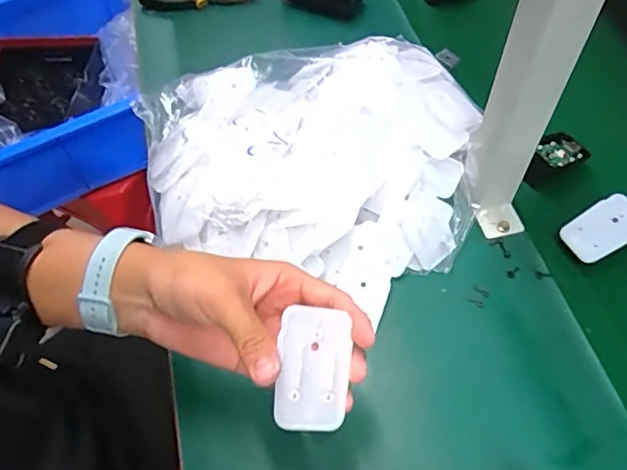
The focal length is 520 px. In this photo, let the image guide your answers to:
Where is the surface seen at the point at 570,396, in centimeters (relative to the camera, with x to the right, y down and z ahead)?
(20.5, 12.9, 40.2)

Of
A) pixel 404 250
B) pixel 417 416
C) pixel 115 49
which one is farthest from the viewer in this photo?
pixel 115 49

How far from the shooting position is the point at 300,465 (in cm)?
40.2

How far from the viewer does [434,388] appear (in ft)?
1.372

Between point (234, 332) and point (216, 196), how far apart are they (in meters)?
0.213

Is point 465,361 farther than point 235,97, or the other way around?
point 235,97

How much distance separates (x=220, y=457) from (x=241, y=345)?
0.174m

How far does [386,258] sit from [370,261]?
0.050 ft

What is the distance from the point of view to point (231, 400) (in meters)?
0.433

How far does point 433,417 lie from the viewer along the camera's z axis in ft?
1.337

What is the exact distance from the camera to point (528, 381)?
412 mm

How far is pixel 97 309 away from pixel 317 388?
15.6 cm

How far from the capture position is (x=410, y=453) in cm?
39.5

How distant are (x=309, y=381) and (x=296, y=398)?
0.013 m

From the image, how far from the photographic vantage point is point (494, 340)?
432 millimetres

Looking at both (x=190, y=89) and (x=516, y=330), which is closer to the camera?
(x=516, y=330)

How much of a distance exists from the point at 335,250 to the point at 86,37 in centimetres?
78.4

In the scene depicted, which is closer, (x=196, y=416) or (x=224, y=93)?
(x=196, y=416)

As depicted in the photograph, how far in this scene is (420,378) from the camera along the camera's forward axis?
422 mm

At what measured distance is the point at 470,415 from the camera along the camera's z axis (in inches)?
15.92

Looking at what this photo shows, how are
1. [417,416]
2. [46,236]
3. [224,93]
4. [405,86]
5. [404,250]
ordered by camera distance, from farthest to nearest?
[224,93], [405,86], [404,250], [417,416], [46,236]

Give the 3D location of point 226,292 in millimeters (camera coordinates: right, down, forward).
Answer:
(-50, 33, 301)

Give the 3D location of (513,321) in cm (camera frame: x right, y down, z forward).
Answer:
(17.4, 7.5, 44.1)
